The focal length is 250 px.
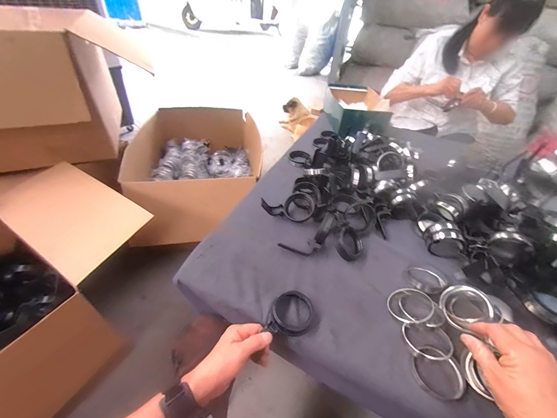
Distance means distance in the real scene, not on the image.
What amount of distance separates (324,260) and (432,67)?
3.873 feet

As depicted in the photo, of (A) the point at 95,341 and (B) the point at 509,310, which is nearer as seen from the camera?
(B) the point at 509,310

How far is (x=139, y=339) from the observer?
789mm

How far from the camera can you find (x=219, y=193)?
3.208 feet

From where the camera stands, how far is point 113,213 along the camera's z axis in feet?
3.111

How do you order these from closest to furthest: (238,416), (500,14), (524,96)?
(238,416) → (500,14) → (524,96)

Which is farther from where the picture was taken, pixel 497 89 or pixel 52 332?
pixel 497 89

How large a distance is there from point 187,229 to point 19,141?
55.2cm

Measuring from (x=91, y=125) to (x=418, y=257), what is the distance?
1080mm

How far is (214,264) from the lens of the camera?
19.20 inches

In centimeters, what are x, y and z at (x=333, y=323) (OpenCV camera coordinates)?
(9.1, 19.1, 41.8)

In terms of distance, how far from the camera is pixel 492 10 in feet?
3.046

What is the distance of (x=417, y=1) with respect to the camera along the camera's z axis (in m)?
2.022

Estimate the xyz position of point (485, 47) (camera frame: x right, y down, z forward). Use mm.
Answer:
(839, -654, 1016)

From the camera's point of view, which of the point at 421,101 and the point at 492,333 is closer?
the point at 492,333

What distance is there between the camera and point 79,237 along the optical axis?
2.935 feet

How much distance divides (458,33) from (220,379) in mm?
1506

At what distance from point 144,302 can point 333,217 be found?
750 millimetres

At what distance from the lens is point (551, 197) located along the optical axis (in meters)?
0.498

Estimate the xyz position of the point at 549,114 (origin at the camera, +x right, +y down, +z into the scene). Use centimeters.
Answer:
(188.1, -65.7, 173.5)

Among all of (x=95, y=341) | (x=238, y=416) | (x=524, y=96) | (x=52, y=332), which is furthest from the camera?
(x=524, y=96)

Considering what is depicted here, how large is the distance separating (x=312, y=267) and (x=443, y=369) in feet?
0.823

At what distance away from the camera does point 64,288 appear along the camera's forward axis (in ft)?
2.423
